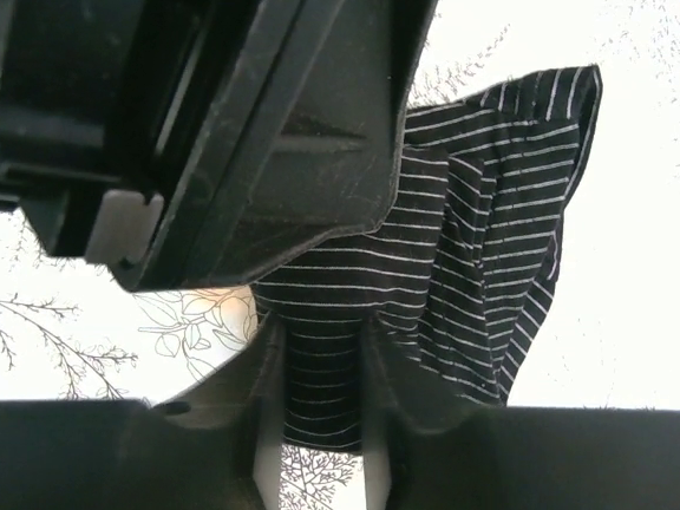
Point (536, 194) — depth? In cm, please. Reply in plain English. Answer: Roughly 14.0 centimeters.
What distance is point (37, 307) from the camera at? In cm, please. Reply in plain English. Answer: It's 16.1 centimeters away.
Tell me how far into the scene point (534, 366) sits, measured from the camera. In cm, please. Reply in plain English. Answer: That's 17.0 centimeters.
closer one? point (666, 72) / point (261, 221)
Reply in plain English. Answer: Point (261, 221) is closest.
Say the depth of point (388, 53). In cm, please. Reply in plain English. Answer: Point (388, 53) sits about 8.6 centimeters away.
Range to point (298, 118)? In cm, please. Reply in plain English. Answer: I'd estimate 7.9 centimeters.
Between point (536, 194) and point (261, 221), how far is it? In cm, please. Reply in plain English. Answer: Roughly 9.2 centimeters in a straight line.
